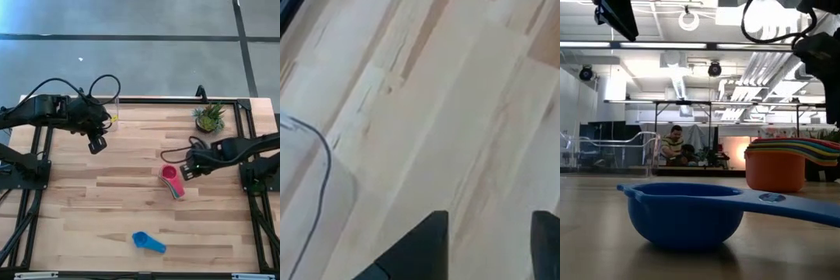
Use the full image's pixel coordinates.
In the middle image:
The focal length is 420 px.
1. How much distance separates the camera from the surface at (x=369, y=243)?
Approx. 376 mm
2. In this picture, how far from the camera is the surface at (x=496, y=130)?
Approx. 388 mm
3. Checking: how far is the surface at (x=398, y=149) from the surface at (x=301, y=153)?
Approx. 94 mm
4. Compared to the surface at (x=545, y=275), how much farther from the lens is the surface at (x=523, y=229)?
Approx. 268 mm
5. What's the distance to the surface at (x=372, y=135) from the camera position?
Approx. 404 mm
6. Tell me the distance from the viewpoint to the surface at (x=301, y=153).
Approx. 409 mm
